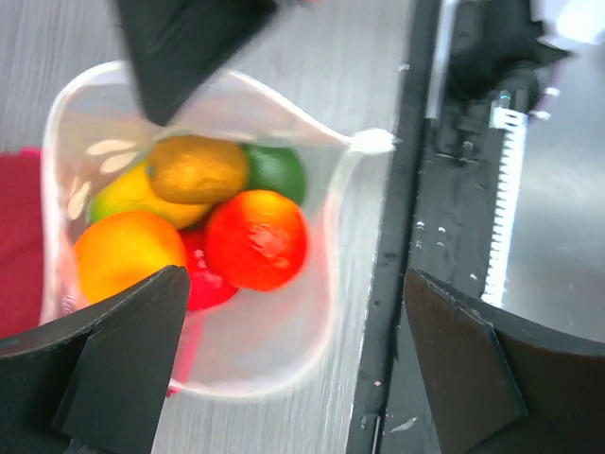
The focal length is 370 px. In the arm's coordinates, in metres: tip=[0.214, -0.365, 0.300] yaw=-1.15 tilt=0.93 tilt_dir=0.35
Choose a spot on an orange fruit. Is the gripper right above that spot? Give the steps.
Orange fruit: pixel (128, 251)
Where the gripper would land: (281, 264)
Offset right in the image: about -0.098 m
Offset up in the image: about 0.009 m
Image right, in the arm's axes = (cos(yaw), sin(yaw)) = (cos(-1.15), sin(-1.15)) = (0.408, -0.913)
Image up, in the arm's axes = (-sin(yaw), cos(yaw)) = (0.913, 0.408)
Move = offset right * image right + offset up * image up = -0.098 * (0.408, -0.913) + 0.009 * (0.913, 0.408) = (-0.032, 0.093) m
New position = tip + move = (0.214, -0.365) + (-0.032, 0.093) = (0.182, -0.272) m
Distance to move = sqrt((-0.032)^2 + 0.093^2) = 0.098 m
Lined up (within 0.02 m)? 0.098 >= 0.02, so no
